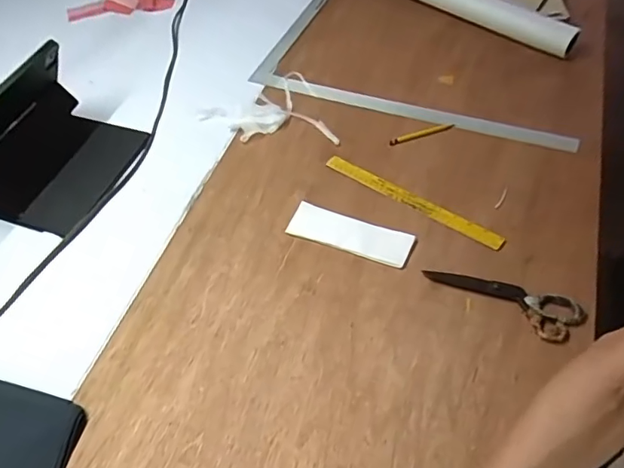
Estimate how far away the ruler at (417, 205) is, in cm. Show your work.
Edge pixels: (329, 159), (503, 246)
Actual size parallel to the image plane: about 30.3 cm
Apparent size = sqrt((503 - 329)^2 + (246 - 159)^2) = 195 px
Focal length: about 480 px
Distance from the camera = focal length * actual size / apparent size = 480 * 30.3 / 195 = 74.6 cm
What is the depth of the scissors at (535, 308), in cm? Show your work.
Edge pixels: (429, 270), (567, 341)
Actual size parallel to the image plane: about 20.7 cm
Apparent size = sqrt((567 - 429)^2 + (341 - 270)^2) = 155 px
Distance from the camera = focal length * actual size / apparent size = 480 * 20.7 / 155 = 64.1 cm
